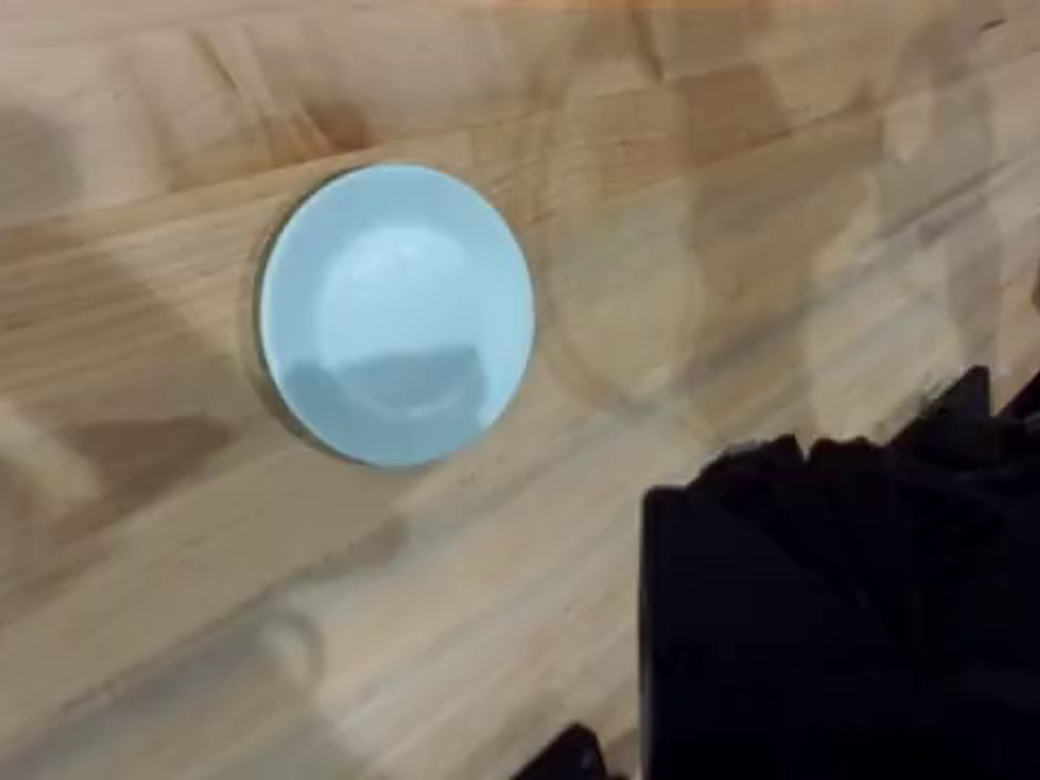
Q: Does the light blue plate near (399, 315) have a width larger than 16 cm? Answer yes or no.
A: No.
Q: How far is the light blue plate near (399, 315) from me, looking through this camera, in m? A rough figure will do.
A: About 0.30 m from the camera.
